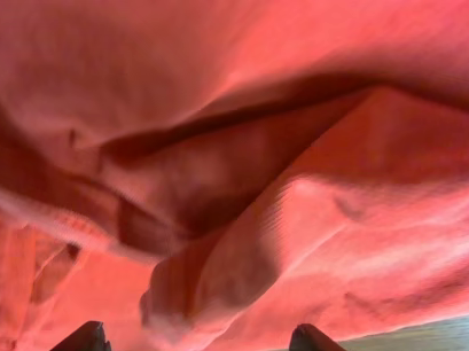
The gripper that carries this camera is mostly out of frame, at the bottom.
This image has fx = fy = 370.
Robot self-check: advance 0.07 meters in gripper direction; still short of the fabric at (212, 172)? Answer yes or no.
No
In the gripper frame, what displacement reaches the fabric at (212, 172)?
Right 0.004 meters, up 0.034 meters, forward 0.032 meters
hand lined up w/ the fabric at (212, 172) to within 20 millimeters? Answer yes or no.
No
